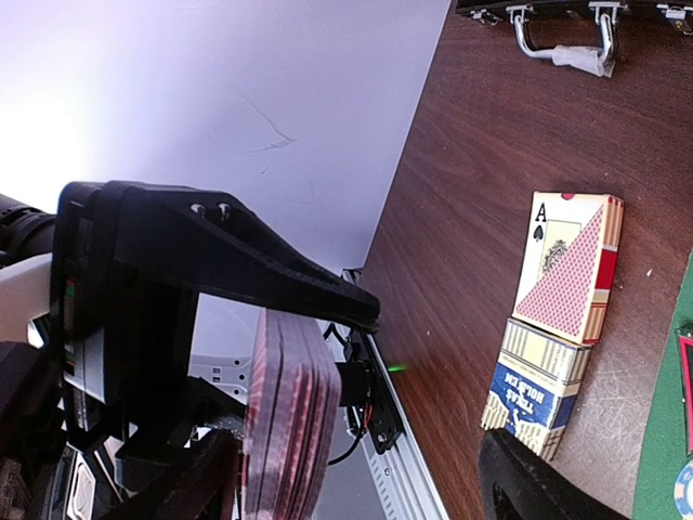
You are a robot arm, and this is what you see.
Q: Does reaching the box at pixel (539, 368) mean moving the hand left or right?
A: right
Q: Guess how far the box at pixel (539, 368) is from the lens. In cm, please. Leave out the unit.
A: 21.4
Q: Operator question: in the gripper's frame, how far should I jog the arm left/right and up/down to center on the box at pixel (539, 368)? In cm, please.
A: 12.2 to the right and 6.6 down
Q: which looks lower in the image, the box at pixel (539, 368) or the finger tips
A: the finger tips
